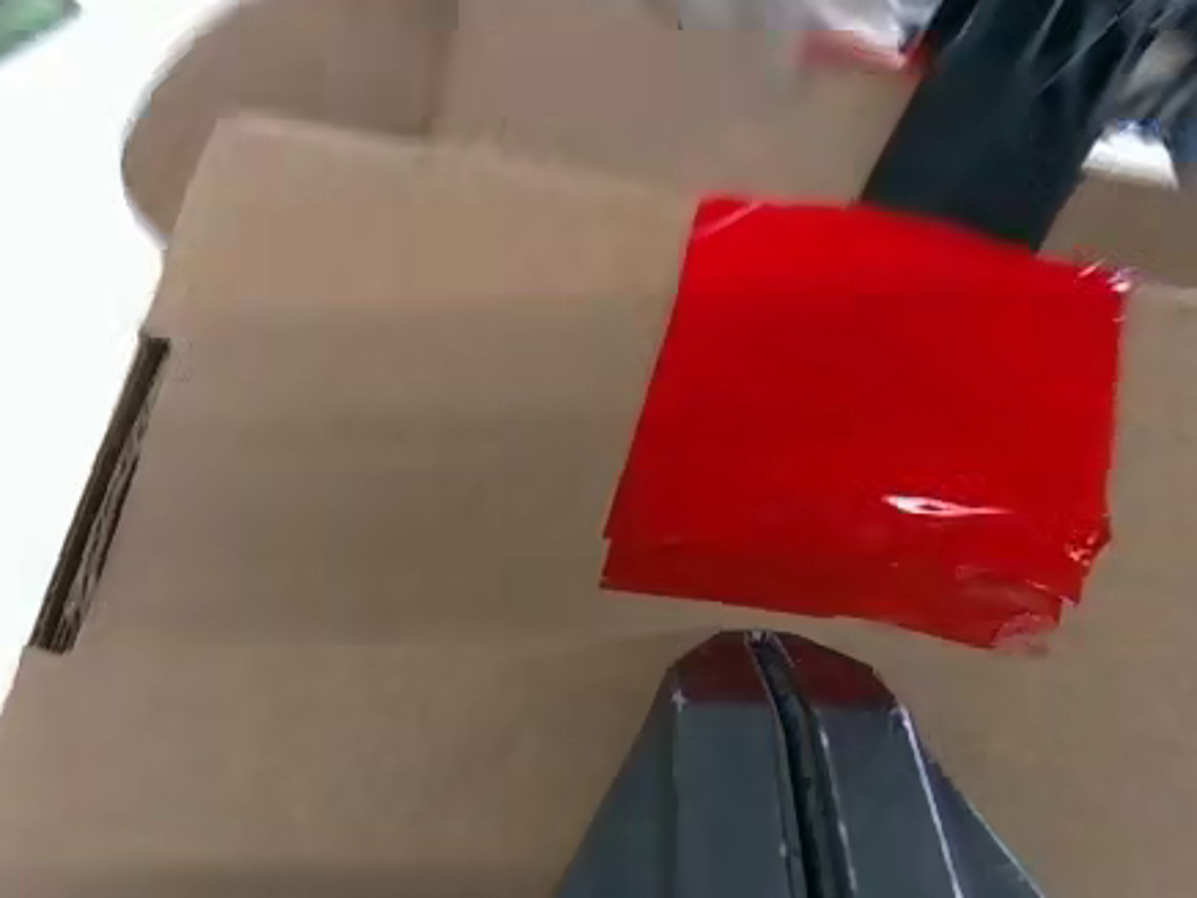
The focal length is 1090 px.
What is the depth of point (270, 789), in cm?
10.0
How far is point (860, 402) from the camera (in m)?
0.10
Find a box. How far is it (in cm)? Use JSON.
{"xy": [333, 690], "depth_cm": 10.4}
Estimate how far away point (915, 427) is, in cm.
10.3
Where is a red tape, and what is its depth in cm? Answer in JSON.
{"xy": [877, 424], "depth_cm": 10.3}
